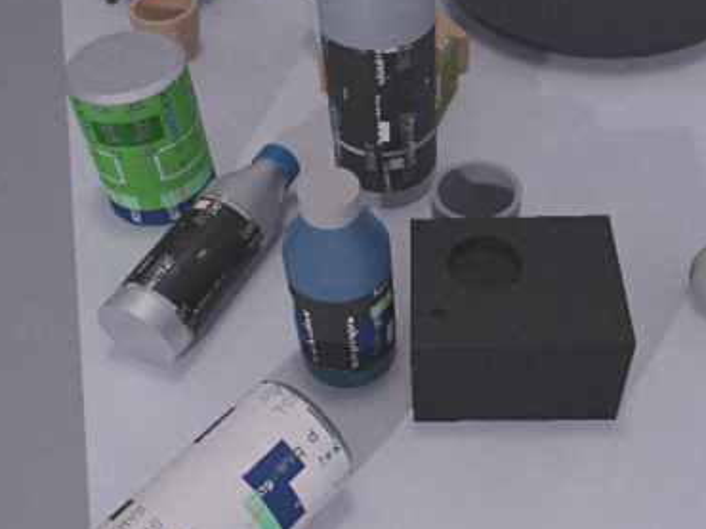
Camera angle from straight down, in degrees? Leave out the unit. 42
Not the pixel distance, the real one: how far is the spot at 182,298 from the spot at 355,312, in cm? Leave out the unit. 10.7
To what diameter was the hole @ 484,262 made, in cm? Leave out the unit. 4.0
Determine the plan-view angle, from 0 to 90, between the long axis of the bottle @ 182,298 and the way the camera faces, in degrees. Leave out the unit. 32
